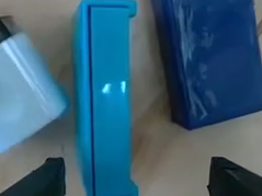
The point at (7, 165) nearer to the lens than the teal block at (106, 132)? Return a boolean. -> false
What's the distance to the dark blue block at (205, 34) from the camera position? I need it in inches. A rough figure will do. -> 5 inches
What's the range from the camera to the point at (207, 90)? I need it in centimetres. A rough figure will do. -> 13 centimetres
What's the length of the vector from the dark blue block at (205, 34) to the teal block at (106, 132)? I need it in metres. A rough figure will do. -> 0.05 metres
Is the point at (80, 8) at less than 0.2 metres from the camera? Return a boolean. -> true
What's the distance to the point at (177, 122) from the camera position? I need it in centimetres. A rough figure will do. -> 14 centimetres
